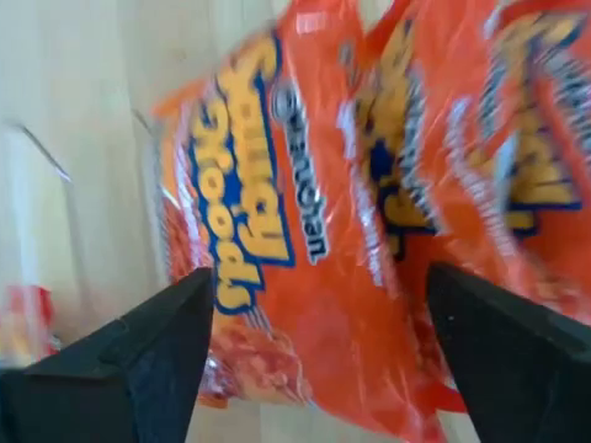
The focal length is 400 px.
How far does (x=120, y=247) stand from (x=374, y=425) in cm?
14.0

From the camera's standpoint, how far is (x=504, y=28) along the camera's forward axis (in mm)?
105

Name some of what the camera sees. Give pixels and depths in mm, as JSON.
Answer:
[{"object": "orange packets", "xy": [302, 234], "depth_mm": 112}]

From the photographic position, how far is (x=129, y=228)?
7.55 inches

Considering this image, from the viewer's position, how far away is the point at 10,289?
18.3 centimetres

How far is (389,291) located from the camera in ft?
0.347

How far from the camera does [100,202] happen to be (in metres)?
0.192

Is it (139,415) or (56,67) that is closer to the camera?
(139,415)

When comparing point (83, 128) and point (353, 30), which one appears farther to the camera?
point (83, 128)

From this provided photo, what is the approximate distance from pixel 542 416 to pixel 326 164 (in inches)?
2.73

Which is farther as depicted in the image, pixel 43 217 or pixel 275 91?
pixel 43 217

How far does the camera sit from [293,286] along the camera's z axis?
0.115m

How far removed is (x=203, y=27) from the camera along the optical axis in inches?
8.21

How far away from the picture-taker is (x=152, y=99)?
0.660ft

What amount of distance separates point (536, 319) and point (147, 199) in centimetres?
17.0

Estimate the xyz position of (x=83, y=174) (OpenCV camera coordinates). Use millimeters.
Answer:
(-106, -24, 193)

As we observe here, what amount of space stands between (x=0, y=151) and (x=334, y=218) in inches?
7.18

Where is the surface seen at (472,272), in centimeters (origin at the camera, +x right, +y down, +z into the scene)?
(4.6, 1.3, 10.7)
